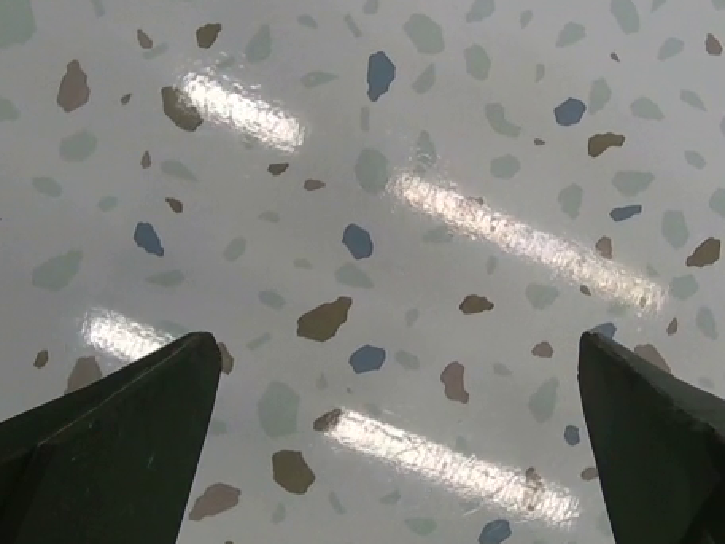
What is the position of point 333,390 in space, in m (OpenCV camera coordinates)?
(-0.012, 0.051, 0.274)

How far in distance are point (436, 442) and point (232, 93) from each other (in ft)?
0.576

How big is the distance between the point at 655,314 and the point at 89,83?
0.269 metres

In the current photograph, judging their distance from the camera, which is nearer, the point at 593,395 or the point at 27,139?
the point at 593,395

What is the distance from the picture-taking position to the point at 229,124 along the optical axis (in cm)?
26.6

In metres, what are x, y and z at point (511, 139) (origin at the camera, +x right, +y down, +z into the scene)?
(0.067, -0.060, 0.273)

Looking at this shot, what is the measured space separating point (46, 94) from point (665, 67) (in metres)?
0.272

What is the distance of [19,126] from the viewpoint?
261mm

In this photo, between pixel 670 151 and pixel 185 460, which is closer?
pixel 185 460

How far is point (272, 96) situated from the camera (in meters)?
0.266

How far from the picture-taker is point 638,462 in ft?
0.346

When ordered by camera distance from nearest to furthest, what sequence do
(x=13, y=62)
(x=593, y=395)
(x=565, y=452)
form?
(x=593, y=395), (x=13, y=62), (x=565, y=452)

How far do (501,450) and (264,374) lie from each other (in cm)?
11.1

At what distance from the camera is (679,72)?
276mm

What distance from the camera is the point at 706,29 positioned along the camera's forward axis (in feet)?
0.907

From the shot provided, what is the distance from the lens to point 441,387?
0.276 meters

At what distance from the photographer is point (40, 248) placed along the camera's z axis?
0.264 metres

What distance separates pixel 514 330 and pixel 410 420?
0.061 metres

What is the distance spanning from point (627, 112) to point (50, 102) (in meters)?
0.250

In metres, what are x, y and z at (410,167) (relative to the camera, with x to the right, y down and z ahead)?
(0.022, -0.046, 0.271)

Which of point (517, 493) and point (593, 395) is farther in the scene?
point (517, 493)

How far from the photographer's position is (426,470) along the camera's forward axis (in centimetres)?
27.8

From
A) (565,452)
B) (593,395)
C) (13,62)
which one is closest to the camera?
(593,395)
